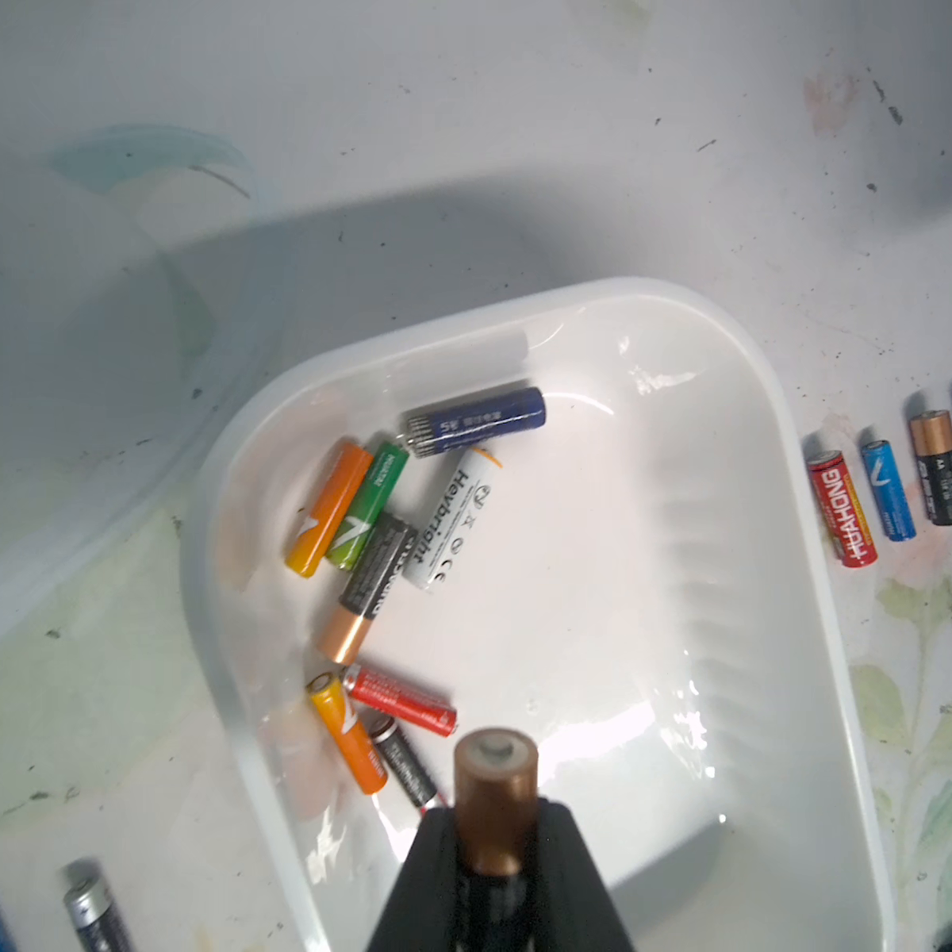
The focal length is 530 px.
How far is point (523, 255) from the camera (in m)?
0.19
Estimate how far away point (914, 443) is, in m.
0.24
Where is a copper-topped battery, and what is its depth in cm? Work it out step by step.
Pixel: (497, 751)
Edge pixels: (455, 802), (538, 802)
Span in pixels = 538 − 455 = 83 px
True span ≈ 1.2 cm
Distance = focal length × true span / span in pixels = 530 × 1.2 / 83 = 7.7 cm
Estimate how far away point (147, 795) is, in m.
0.17
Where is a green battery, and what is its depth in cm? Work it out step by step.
Pixel: (392, 458)
Edge pixels: (338, 565), (396, 446)
Span in pixels = √((396 − 338)² + (565 − 446)²) = 132 px
True span ≈ 4.1 cm
Distance = focal length × true span / span in pixels = 530 × 4.1 / 132 = 16.5 cm
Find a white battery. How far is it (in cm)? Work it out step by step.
Pixel: (455, 517)
Edge pixels: (417, 586), (488, 453)
Span in pixels = √((488 − 417)² + (586 − 453)²) = 151 px
True span ≈ 4.8 cm
Distance = focal length × true span / span in pixels = 530 × 4.8 / 151 = 16.8 cm
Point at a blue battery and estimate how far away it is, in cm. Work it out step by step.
Pixel: (878, 458)
Edge pixels: (874, 441), (903, 540)
Span in pixels = √((903 − 874)² + (540 − 441)²) = 103 px
True span ≈ 4.3 cm
Distance = focal length × true span / span in pixels = 530 × 4.3 / 103 = 22.1 cm
